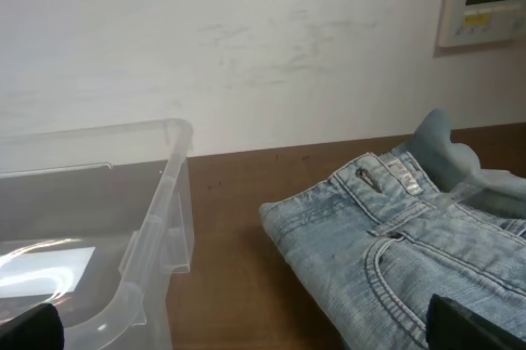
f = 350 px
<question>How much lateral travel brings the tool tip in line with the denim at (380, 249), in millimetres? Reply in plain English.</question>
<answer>Lining my fingers up with the denim at (380, 249) takes a sideways move of 99 millimetres to the right.</answer>
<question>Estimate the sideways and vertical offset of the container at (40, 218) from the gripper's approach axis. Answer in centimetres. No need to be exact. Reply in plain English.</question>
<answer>In gripper coordinates, pointing the fingers straight at the container at (40, 218) calls for a shift of 23 centimetres to the left and 13 centimetres down.</answer>
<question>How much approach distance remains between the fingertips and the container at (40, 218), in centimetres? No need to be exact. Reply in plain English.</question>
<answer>For the fingertips to be even with the container at (40, 218), the arm must advance 30 centimetres.</answer>
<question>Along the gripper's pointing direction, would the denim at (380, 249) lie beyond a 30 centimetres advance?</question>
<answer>No.</answer>
